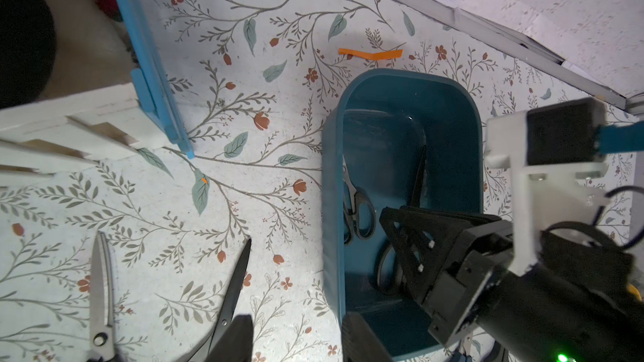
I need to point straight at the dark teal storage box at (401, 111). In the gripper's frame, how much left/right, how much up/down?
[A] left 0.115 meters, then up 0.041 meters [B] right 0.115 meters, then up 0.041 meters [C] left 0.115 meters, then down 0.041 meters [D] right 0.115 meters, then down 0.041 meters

B

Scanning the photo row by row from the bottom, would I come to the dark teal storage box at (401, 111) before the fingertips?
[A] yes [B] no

B

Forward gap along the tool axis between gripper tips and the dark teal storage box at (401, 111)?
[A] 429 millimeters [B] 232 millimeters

B

